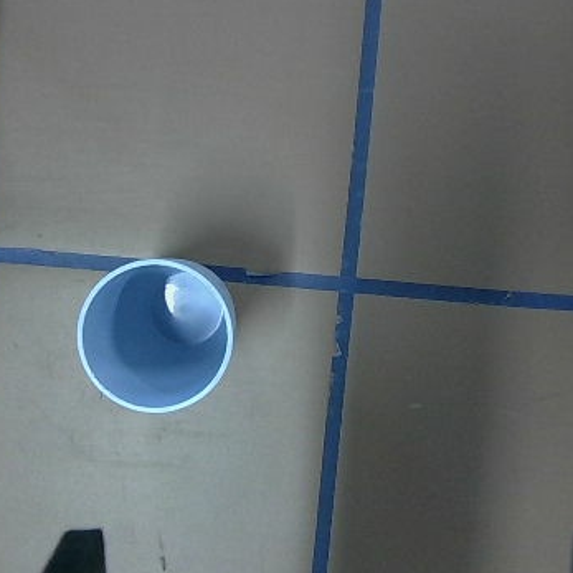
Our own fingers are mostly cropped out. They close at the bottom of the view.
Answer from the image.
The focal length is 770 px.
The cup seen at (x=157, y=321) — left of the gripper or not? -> Yes
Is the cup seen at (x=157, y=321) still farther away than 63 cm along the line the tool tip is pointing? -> No
